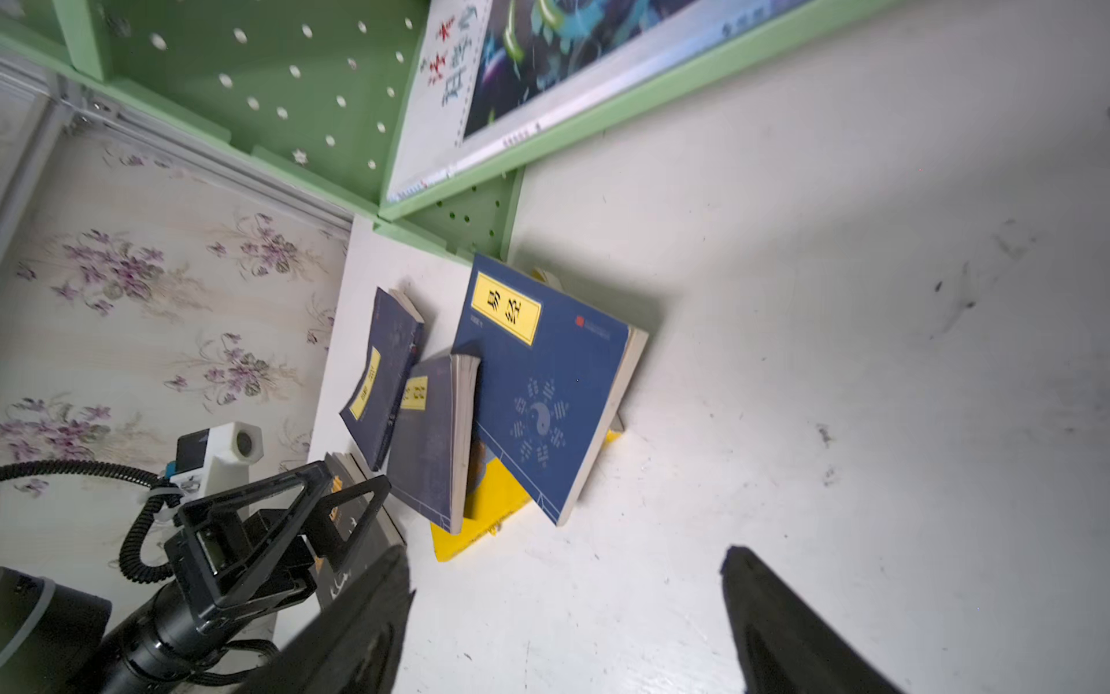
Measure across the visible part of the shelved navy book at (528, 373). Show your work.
True size ≈ 12.8 cm
Opposite edges: (493, 450), (565, 294)
Size in the image = sqrt((565 - 493)^2 + (450 - 294)^2) = 172 px
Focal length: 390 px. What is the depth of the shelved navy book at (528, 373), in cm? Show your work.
Distance from the camera = focal length * true size / size in the image = 390 * 12.8 / 172 = 29.0 cm
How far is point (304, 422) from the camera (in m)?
0.727
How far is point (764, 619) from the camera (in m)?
0.076
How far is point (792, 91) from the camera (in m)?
0.231
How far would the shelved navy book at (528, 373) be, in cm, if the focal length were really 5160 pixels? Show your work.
Distance from the camera = focal length * true size / size in the image = 5160 * 12.8 / 172 = 384.0 cm
